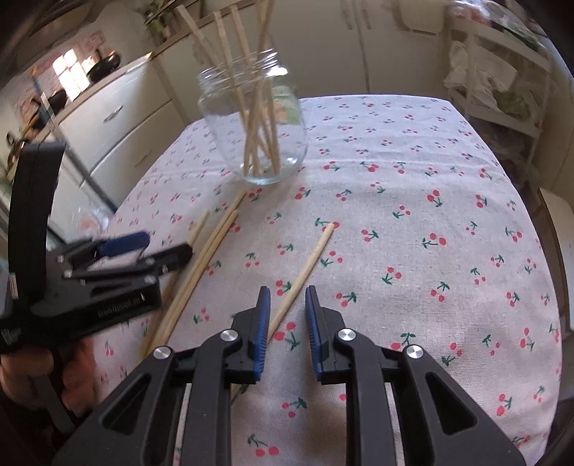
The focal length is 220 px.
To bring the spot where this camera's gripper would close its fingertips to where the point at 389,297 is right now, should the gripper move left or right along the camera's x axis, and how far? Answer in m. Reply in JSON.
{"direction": "right", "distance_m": 0.058}

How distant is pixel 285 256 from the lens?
154 millimetres

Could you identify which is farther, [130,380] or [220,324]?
[220,324]

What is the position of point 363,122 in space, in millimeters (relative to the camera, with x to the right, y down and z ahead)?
(94, -149, 239)

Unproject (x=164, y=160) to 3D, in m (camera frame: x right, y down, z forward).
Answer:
(-0.217, -0.138, 0.322)

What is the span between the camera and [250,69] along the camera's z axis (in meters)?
0.122

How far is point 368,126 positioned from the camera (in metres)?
0.230

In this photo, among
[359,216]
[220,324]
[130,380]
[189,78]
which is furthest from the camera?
[189,78]

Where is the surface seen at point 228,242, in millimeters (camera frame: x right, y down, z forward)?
(-49, 2, 175)

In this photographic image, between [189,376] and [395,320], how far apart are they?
0.347 feet

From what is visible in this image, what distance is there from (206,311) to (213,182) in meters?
0.152

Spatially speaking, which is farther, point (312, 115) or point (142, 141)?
point (142, 141)

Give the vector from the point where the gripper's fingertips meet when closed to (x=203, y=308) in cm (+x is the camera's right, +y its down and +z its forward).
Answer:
(-6.2, 1.2, 1.4)

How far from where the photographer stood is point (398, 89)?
25.99 inches

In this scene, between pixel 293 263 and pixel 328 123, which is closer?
pixel 293 263

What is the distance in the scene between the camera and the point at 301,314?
0.126 m

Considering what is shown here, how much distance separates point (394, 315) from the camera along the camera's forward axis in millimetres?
110

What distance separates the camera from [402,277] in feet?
0.400

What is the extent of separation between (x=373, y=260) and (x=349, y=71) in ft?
2.996

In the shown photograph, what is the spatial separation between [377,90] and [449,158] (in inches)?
31.17

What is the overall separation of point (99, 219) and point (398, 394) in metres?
0.865

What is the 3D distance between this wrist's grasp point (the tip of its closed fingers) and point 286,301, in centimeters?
0.4

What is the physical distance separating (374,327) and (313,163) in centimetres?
16.2

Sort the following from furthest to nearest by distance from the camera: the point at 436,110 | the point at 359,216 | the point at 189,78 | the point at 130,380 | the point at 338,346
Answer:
the point at 189,78 > the point at 436,110 > the point at 359,216 > the point at 338,346 > the point at 130,380

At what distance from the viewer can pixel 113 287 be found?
0.089 meters

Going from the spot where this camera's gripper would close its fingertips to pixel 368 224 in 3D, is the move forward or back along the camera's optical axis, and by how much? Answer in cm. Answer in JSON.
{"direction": "forward", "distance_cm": 2.3}

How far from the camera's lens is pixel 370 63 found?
61.9cm
